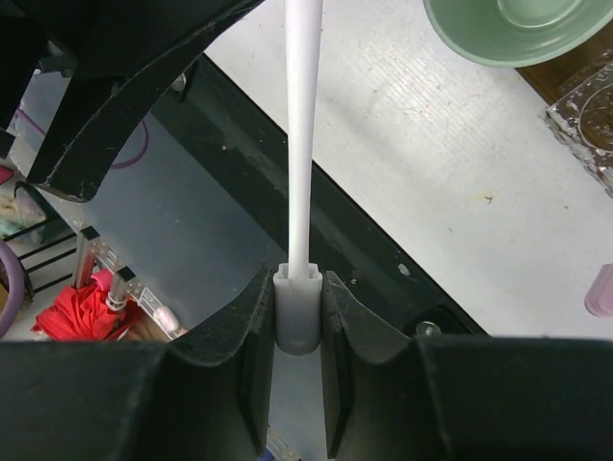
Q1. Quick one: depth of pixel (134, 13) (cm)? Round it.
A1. 13 cm

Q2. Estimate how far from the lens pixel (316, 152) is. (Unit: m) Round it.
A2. 0.44 m

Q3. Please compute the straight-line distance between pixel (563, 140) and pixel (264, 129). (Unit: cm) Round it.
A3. 32 cm

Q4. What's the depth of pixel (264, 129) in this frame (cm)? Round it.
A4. 46 cm

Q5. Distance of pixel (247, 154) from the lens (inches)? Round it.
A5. 19 in

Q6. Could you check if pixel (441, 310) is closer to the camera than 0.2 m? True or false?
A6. false

